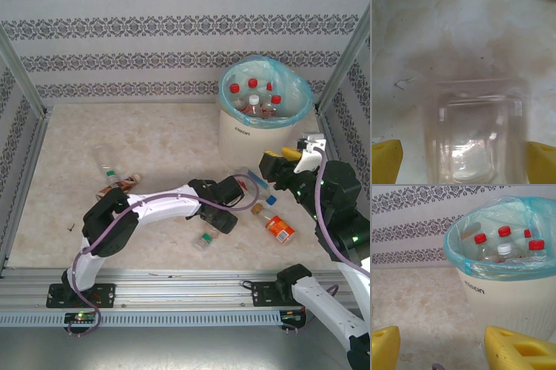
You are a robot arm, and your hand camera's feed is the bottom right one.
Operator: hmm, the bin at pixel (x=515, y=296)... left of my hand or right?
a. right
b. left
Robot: a
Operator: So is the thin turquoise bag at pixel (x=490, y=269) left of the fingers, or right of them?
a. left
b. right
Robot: b
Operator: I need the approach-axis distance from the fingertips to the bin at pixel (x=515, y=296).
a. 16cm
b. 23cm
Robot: a
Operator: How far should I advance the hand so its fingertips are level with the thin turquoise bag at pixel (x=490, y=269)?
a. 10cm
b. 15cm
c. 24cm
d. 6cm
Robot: b
